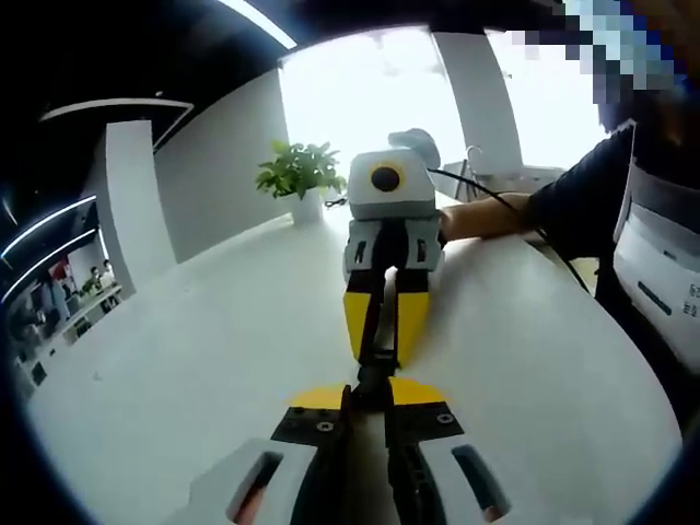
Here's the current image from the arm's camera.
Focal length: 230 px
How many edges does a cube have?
A cube has 12 edges.
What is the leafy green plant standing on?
The plant is in a white pot on the white table.
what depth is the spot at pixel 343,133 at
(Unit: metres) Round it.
I'd estimate 2.0 m.
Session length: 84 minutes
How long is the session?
The session is 84 minutes long.
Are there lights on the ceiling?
Yes, there are long strip lights on the dark ceiling.
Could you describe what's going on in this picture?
Two grippers with grey, black and yellow parts meet tip to tip over a white table in an office-like room. A person in dark clothing reaches in from the right, and a leafy plant stands near the bright windows. More desks and people can be seen far off on the left.
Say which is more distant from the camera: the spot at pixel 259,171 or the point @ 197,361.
The spot at pixel 259,171.
